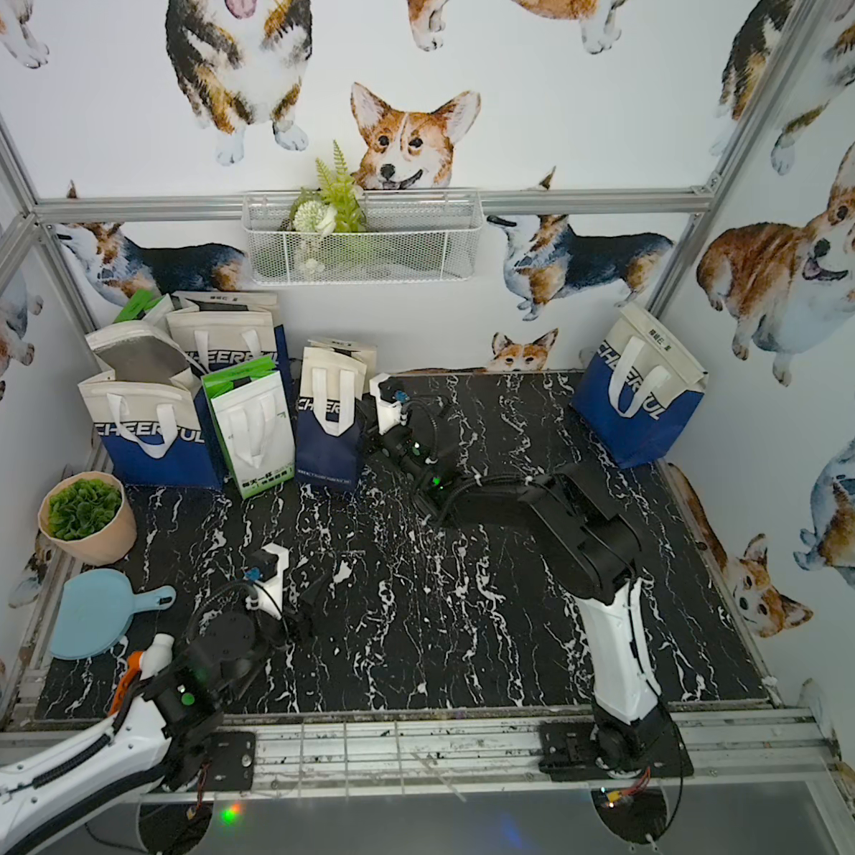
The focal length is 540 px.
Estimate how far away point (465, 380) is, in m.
1.239
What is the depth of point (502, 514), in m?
0.664
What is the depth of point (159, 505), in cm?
102.8
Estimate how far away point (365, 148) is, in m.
0.891
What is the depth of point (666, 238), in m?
1.033
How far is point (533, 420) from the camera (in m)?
1.163
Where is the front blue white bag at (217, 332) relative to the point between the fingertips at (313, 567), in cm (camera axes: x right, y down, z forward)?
-19.1, -38.2, 19.5
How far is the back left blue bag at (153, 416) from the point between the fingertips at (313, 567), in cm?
36.1
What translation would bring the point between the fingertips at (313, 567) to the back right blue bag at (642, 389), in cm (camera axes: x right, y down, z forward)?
58.7, -27.6, 18.0
